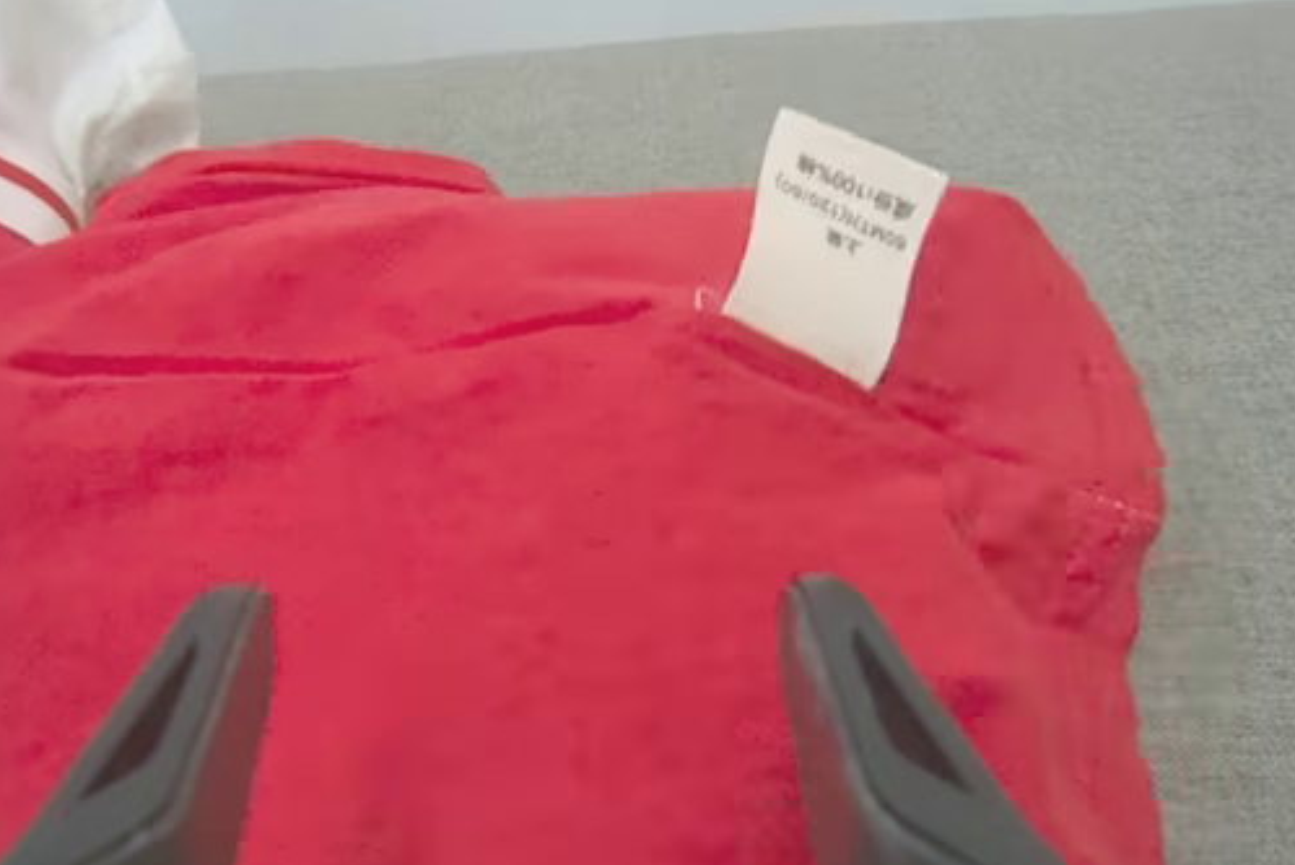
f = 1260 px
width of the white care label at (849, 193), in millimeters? Somewhere near 23 mm.
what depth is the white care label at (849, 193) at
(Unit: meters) Estimated at 0.177 m.
